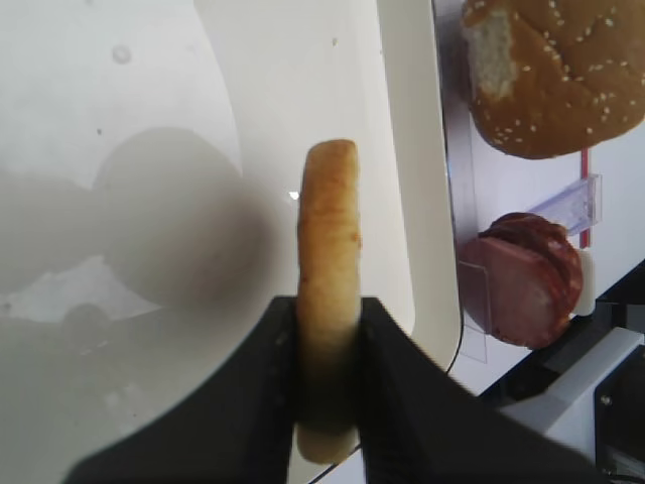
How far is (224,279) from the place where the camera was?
0.646ft

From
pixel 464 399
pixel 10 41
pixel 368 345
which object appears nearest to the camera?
pixel 464 399

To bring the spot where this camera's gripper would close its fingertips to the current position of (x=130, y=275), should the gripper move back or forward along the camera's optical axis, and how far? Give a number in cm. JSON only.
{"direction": "forward", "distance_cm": 5.3}

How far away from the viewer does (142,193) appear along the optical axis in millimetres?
172

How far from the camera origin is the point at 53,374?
164 millimetres

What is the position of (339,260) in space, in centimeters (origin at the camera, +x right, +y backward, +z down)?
(0.3, -10.3, 0.9)

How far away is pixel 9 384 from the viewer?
15.6 centimetres

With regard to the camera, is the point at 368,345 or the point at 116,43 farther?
the point at 116,43

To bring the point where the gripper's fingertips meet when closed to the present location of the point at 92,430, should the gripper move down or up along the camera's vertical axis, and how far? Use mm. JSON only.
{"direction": "down", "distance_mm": 46}

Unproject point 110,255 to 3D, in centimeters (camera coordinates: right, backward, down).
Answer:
(-7.3, -16.9, 1.3)

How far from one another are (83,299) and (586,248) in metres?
0.362

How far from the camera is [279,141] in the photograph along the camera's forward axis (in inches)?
7.98

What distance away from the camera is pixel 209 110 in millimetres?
182

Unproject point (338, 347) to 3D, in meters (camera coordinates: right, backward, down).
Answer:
(0.003, -0.104, 0.027)

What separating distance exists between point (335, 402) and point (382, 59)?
169mm

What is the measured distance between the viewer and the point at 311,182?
0.361ft

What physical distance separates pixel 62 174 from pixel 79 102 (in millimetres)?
23

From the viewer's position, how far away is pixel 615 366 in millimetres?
399

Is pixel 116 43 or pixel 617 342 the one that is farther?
pixel 617 342

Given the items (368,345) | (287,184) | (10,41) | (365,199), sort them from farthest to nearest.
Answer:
(365,199) → (287,184) → (10,41) → (368,345)

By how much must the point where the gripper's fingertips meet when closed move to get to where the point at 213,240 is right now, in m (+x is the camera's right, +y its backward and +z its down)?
(-0.044, -0.070, -0.019)

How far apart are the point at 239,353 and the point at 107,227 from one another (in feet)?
0.324

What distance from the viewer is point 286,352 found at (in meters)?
0.092

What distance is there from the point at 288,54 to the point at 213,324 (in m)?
0.112

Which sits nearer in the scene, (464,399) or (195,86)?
(464,399)

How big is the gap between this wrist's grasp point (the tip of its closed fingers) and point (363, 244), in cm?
12.3

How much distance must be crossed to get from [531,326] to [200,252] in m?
0.163
